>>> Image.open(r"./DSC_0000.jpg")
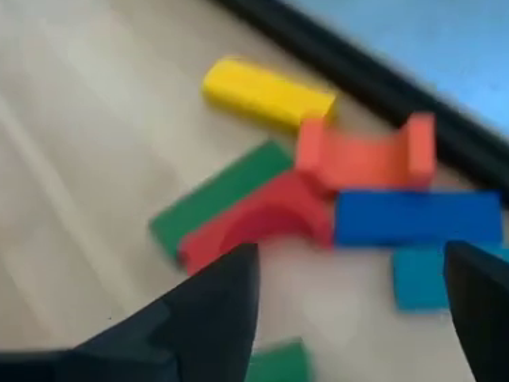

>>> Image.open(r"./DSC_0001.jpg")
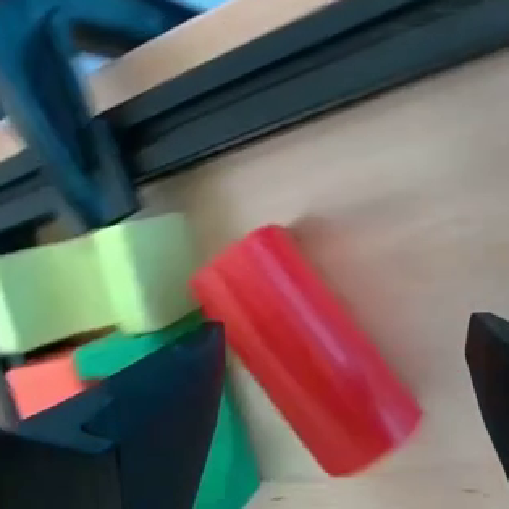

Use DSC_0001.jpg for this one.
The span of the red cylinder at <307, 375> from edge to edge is 2.9 cm.
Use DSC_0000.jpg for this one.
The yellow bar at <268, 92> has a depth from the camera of 24.0 cm.
